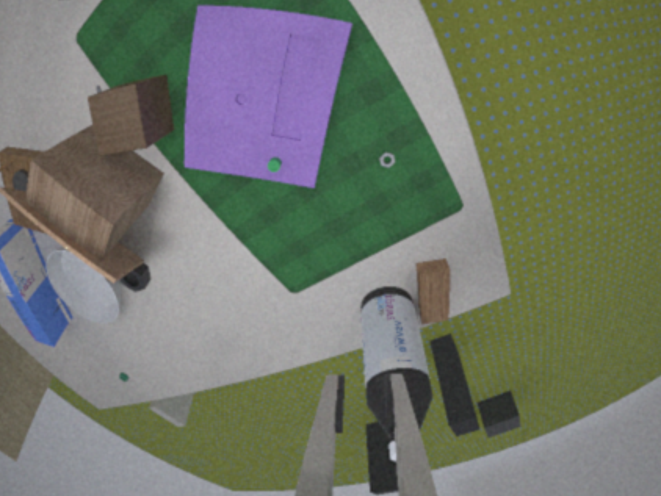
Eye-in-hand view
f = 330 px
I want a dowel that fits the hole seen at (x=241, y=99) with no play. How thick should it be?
10 mm.
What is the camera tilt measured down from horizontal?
54 deg.
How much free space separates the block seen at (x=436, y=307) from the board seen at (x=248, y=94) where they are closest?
147 mm.
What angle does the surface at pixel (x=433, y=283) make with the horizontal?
0 deg.
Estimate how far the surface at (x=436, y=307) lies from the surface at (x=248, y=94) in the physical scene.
309 mm.
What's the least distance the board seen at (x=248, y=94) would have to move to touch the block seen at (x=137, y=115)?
17 mm.
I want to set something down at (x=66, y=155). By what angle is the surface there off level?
90 deg.
